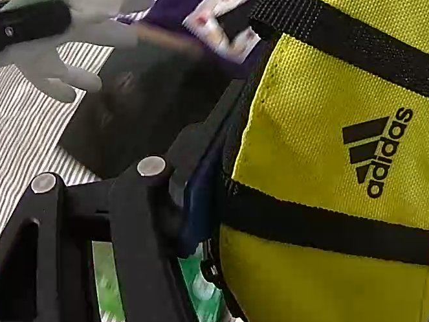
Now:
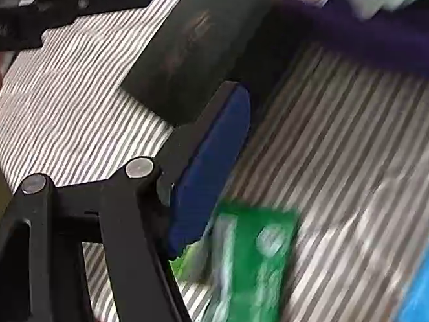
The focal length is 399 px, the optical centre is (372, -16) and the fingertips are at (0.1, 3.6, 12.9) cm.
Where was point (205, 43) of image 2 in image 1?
[130, 101]
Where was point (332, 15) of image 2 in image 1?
[251, 71]
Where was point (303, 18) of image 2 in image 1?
[223, 75]
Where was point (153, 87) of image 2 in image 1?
[87, 142]
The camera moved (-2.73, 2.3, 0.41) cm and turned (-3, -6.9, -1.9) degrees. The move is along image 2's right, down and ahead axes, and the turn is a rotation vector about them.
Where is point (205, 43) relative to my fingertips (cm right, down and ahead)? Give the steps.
In image 1: (130, 101)
Lens distortion: too large to triangulate
Depth by eye ≈ 23.6 cm
Right of the camera ≈ -10.6 cm
Down from the camera ≈ 3.7 cm
From the fingertips = (right, down, depth) - fingertips = (-10.6, 3.7, 23.6) - (0.1, 3.6, 12.9) = (-10.7, 0.1, 10.7) cm
Is that point where the fingertips would close? no
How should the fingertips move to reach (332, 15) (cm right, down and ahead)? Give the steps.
In image 1: (251, 71)
Lens distortion: too large to triangulate
Depth by eye ≈ 26.4 cm
Right of the camera = (x - centre x) * depth / focal length = (332 - 372) * 26.4 / 399 = -2.6 cm
Down from the camera = (y - centre y) * depth / focal length = (15 - (-16)) * 26.4 / 399 = 2.1 cm
From the fingertips = (right, down, depth) - fingertips = (-2.6, 2.1, 26.4) - (0.1, 3.6, 12.9) = (-2.7, -1.5, 13.5) cm
Is that point where the fingertips would close? no
